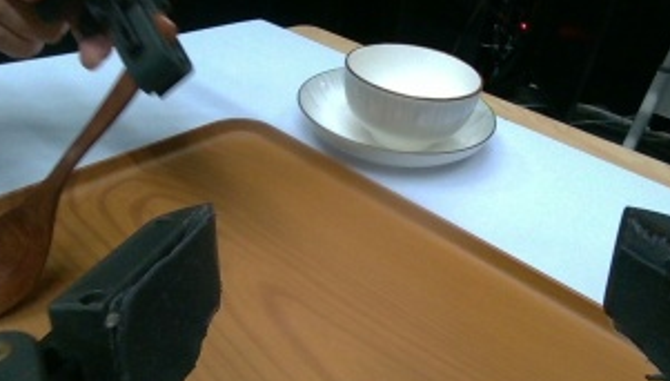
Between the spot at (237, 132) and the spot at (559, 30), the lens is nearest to the spot at (237, 132).
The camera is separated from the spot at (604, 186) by 41.1 cm.
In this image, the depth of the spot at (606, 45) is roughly 165.5 cm.
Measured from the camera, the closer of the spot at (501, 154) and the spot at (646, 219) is the spot at (646, 219).
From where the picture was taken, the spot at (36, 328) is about 24.6 cm away.
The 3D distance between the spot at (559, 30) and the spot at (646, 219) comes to 219.1 cm.
